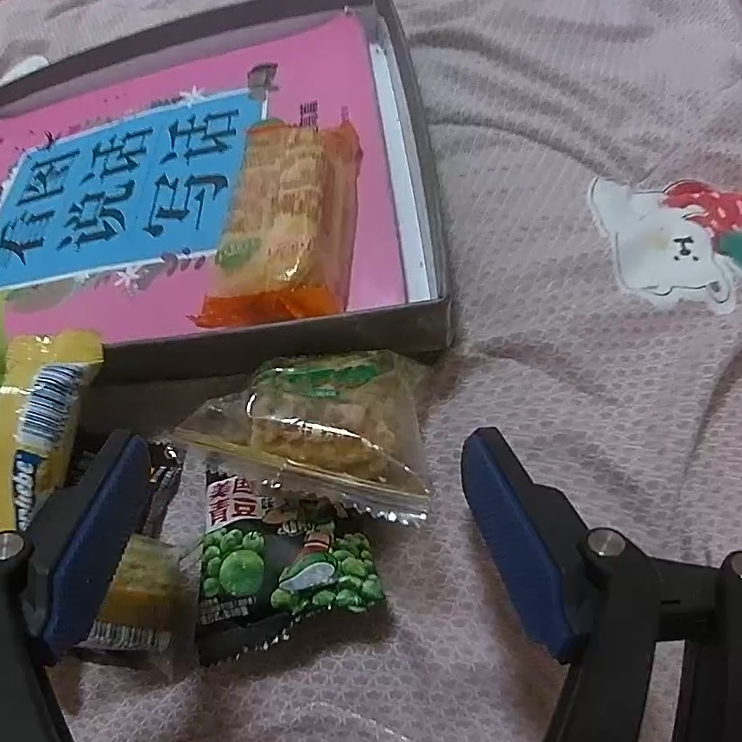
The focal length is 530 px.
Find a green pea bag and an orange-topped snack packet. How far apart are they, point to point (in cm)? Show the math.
Green pea bag: pixel (279, 563), depth ≈ 12.1 cm
Orange-topped snack packet: pixel (283, 256), depth ≈ 17.2 cm
Offset in the image plane ≈ 8.0 cm
Depth offset = 17.2 - 12.1 = 5.1 cm
Total distance = sqrt(offset in the image plane^2 + depth offset^2) = sqrt(8.0^2 + 5.1^2) = 9.5 cm
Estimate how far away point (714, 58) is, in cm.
19.7
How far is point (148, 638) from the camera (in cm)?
11.4
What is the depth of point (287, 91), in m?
0.27
